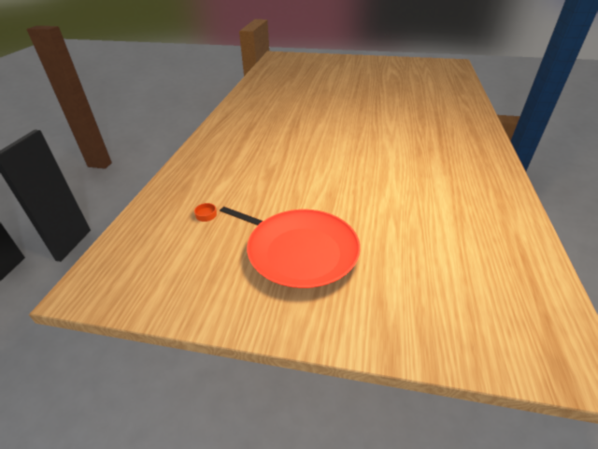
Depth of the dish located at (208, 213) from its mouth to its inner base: 13 millimetres
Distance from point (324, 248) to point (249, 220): 194 millimetres
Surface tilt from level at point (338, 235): 26 degrees
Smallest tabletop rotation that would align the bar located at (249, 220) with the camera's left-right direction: 30 degrees
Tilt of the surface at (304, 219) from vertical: 59 degrees
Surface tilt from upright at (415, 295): 90 degrees
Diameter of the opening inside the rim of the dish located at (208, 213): 47 millimetres
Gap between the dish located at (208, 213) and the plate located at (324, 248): 126 millimetres
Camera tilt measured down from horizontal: 40 degrees
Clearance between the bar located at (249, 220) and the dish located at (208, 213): 7 millimetres
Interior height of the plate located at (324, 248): 25 millimetres
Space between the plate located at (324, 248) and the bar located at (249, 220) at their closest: 19 millimetres
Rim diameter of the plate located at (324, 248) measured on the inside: 223 millimetres
